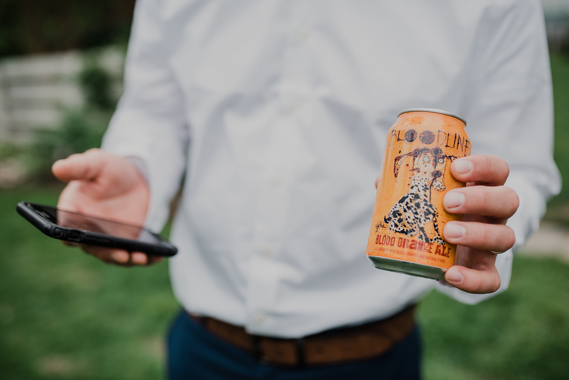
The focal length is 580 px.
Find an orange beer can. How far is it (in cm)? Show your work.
Pixel: (418, 193)
Edge pixels: (404, 272), (431, 110)
Size in pixels = √((431 - 404)² + (272 - 110)²) = 164 px
Physical size ≈ 12.2 cm
Depth = focal length · physical size / size in pixels = 580 · 12.2 / 164 = 43.1 cm
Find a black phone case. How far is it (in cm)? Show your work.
Pixel: (92, 236)
Edge pixels: (16, 209), (174, 254)
Size in pixels = √((174 - 16)² + (254 - 209)²) = 164 px
Physical size ≈ 15.2 cm
Depth = focal length · physical size / size in pixels = 580 · 15.2 / 164 = 53.8 cm
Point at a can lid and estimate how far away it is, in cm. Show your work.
Pixel: (435, 111)
Edge pixels: (399, 112), (465, 120)
Size in pixels = √((465 - 399)² + (120 - 112)²) = 66 px
Physical size ≈ 5.1 cm
Depth = focal length · physical size / size in pixels = 580 · 5.1 / 66 = 44.8 cm
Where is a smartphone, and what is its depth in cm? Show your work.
Pixel: (94, 230)
Edge pixels: (17, 212), (177, 249)
Size in pixels = √((177 - 17)² + (249 - 212)²) = 164 px
Physical size ≈ 15.8 cm
Depth = focal length · physical size / size in pixels = 580 · 15.8 / 164 = 55.9 cm
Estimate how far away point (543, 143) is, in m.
0.55
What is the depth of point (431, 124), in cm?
43.5
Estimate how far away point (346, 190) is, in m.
0.57
